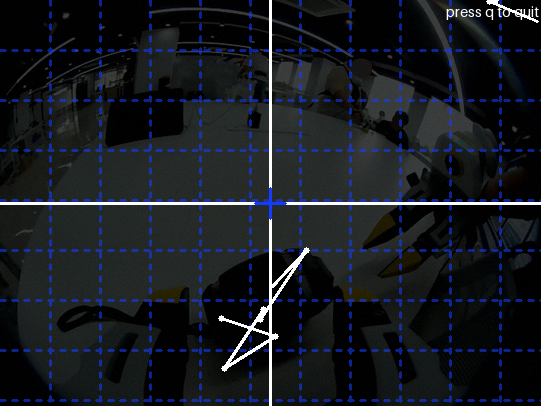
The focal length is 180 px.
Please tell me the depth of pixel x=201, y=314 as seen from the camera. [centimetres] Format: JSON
{"result_cm": 13.2}
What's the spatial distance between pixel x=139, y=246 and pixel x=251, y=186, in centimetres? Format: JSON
{"result_cm": 19.7}
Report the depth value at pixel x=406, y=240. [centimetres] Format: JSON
{"result_cm": 26.8}
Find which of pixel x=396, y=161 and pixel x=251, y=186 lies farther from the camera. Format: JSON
{"result": "pixel x=396, y=161"}
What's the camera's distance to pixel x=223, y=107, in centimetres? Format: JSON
{"result_cm": 75.2}
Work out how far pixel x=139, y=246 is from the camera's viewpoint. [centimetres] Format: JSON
{"result_cm": 16.5}
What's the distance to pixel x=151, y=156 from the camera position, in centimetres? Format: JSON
{"result_cm": 31.7}
